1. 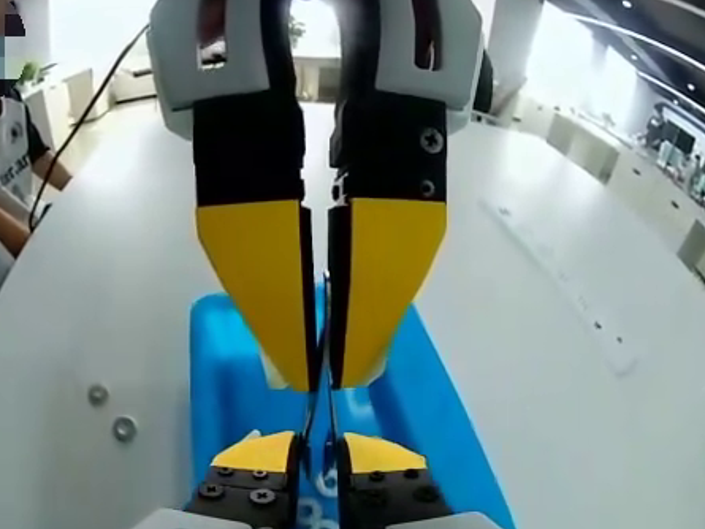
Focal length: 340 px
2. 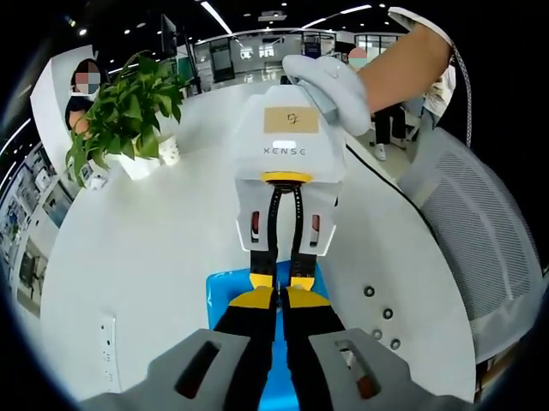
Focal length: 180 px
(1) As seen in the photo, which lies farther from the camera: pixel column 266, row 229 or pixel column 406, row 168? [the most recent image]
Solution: pixel column 406, row 168
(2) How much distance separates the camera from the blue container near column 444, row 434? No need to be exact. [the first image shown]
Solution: 145mm
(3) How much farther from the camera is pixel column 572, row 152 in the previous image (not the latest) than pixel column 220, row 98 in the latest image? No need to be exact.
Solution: 1516mm
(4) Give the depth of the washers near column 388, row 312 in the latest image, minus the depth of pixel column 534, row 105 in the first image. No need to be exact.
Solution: -2459mm
